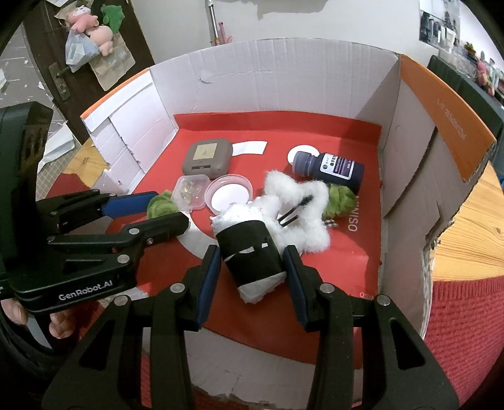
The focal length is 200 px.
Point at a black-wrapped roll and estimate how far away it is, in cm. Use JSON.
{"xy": [250, 255], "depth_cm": 10.7}
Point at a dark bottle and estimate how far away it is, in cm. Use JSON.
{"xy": [330, 166], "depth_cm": 13.7}
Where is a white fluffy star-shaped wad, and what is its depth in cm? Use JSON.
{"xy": [299, 218], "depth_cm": 12.4}
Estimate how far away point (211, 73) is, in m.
0.177
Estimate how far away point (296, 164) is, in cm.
15.4
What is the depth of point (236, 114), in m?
0.208
